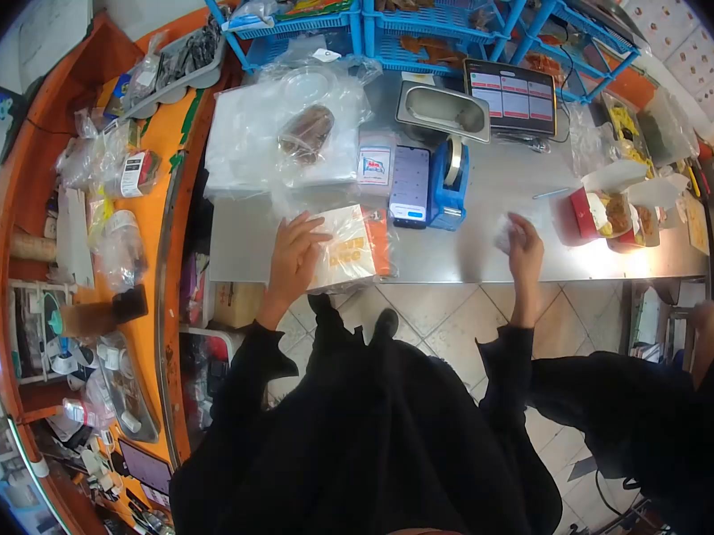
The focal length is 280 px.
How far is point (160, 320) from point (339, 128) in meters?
0.592

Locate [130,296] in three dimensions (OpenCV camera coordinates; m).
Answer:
(-0.836, 0.107, 0.752)

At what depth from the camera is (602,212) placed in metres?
0.433

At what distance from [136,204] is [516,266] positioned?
834 millimetres

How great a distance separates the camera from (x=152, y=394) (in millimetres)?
492

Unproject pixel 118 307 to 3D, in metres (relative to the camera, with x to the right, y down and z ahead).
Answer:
(-0.956, 0.161, 0.779)

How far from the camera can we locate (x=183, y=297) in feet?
2.900

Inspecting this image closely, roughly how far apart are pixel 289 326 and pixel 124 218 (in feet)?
3.075

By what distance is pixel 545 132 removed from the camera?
487 millimetres

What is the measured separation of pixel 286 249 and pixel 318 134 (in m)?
0.216

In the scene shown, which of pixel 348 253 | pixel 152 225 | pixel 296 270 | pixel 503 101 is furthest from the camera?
pixel 152 225

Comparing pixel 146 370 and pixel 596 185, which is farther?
pixel 146 370

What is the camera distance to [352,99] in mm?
491

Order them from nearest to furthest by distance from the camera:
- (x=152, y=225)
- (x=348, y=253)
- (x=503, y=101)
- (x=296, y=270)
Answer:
(x=296, y=270) < (x=348, y=253) < (x=503, y=101) < (x=152, y=225)

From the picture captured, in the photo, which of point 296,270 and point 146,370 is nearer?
point 296,270

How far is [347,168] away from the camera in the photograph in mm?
483

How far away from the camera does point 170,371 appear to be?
21.37 inches

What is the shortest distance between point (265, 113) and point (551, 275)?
2.361 feet

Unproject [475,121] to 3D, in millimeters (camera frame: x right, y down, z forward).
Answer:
(233, -287, 448)

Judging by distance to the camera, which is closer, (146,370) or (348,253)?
(348,253)

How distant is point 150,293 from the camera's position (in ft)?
1.710

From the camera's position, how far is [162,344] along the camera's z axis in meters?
0.521

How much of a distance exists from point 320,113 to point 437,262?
0.396m
